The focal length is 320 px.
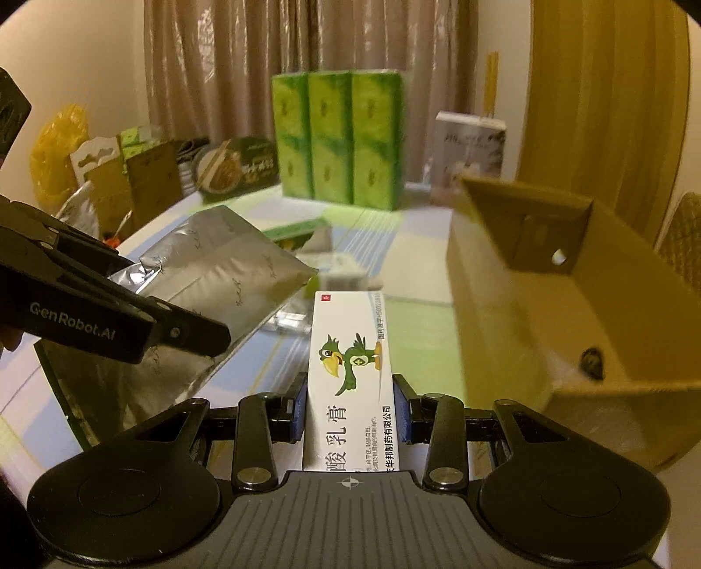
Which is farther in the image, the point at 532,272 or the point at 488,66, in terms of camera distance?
the point at 488,66

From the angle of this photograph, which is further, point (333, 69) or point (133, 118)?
point (133, 118)

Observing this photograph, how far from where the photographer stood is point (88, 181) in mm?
846

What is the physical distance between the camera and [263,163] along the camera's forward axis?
674mm

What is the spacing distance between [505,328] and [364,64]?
1513 millimetres

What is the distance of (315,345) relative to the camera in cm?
14.3

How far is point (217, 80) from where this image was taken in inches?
51.61

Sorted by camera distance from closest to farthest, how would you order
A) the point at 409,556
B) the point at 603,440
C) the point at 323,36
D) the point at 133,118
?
the point at 409,556
the point at 603,440
the point at 323,36
the point at 133,118

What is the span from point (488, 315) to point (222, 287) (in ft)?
0.570

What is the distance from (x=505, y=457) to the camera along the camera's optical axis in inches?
2.51

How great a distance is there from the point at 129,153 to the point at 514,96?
1536mm

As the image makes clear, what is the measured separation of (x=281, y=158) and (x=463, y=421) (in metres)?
0.635

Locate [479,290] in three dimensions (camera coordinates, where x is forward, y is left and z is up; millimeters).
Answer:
(244, -102, 10)

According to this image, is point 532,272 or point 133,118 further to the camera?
point 133,118

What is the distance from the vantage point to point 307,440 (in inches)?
4.44

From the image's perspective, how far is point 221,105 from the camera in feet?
4.605

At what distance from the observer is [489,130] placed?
1.599 ft

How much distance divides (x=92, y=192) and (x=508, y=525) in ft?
4.788

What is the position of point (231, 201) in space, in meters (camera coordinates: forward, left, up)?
(0.640, 0.249, 0.214)

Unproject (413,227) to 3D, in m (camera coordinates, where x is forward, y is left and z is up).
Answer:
(0.533, -0.107, 0.126)

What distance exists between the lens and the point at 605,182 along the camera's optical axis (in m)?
0.585

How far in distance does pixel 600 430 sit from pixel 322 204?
58.6 centimetres

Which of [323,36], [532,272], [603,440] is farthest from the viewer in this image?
[323,36]
